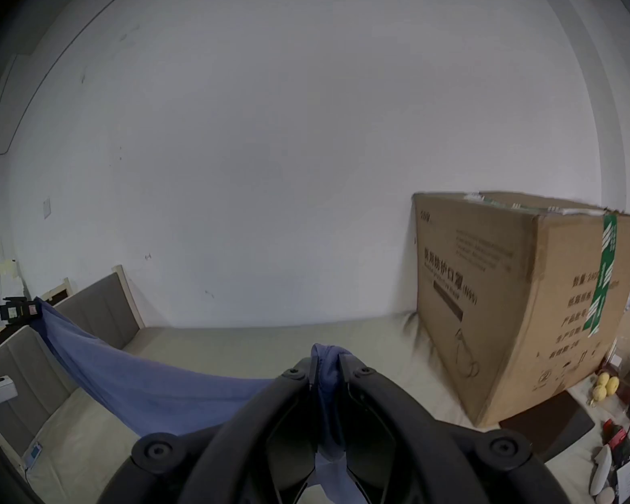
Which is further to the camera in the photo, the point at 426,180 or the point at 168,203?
the point at 168,203

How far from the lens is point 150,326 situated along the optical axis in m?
1.04

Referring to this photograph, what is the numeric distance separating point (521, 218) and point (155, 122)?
126.7 centimetres

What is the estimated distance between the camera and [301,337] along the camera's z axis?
2.805 feet

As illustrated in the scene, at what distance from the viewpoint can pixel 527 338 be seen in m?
0.26

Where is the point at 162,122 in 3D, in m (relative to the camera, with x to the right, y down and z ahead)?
(-0.688, -0.572, 0.771)

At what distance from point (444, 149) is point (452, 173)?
0.10 metres

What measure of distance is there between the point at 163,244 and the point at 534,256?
1216mm

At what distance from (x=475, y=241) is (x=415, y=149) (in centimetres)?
55.6

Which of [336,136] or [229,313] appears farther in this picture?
[229,313]

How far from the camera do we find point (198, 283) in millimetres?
948

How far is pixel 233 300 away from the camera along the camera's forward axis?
0.96m

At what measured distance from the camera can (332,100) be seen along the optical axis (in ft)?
2.39

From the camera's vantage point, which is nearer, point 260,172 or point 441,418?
point 441,418

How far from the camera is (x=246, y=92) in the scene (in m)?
0.73

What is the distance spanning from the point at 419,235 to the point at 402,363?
15.98 inches

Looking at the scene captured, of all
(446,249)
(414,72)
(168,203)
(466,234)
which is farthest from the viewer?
(168,203)

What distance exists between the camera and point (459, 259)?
41.8cm

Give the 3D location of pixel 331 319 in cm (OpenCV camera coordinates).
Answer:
(6.7, 29.1, 95.3)

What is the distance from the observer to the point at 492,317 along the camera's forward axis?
0.30 m

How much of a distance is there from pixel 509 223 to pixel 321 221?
65.9 centimetres

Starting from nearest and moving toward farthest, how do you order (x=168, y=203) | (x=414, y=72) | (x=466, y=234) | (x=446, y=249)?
(x=466, y=234), (x=446, y=249), (x=414, y=72), (x=168, y=203)

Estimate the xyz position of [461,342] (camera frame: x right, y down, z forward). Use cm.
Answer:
(32.1, 19.9, 40.9)
